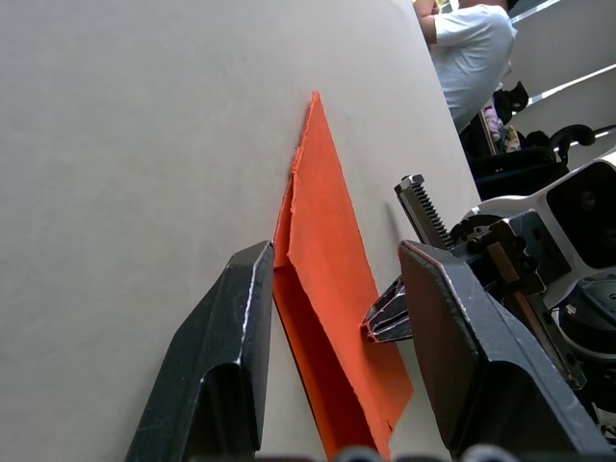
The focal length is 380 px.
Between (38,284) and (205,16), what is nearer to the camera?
(38,284)

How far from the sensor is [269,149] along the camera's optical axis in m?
0.138

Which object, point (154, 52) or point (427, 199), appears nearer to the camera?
point (154, 52)

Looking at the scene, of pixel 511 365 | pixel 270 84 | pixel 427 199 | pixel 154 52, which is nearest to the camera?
pixel 511 365

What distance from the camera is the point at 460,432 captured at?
2.64 inches

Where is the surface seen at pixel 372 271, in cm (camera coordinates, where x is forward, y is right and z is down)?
(18.5, 3.1, 2.1)

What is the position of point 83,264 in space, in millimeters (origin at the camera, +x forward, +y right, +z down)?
(75, -45, 7)

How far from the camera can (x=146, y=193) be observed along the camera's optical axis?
9.1cm

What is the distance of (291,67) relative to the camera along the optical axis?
0.177 meters

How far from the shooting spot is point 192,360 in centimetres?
6.3

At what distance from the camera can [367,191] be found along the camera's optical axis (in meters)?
0.211

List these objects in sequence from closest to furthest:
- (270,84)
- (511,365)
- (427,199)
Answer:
1. (511,365)
2. (270,84)
3. (427,199)

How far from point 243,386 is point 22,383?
37 millimetres

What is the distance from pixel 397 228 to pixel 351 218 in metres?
0.062

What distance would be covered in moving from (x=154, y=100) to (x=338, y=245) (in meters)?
0.090

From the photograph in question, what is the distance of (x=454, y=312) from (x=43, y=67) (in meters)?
0.097

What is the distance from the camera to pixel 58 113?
8.0 cm

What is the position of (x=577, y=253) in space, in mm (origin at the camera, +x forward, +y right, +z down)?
(175, 125, 12)

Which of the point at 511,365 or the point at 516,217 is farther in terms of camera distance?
the point at 516,217

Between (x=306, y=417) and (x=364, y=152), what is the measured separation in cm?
15.5

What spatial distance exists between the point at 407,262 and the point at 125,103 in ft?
0.264

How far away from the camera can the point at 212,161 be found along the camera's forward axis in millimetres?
113

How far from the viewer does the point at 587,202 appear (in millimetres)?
161
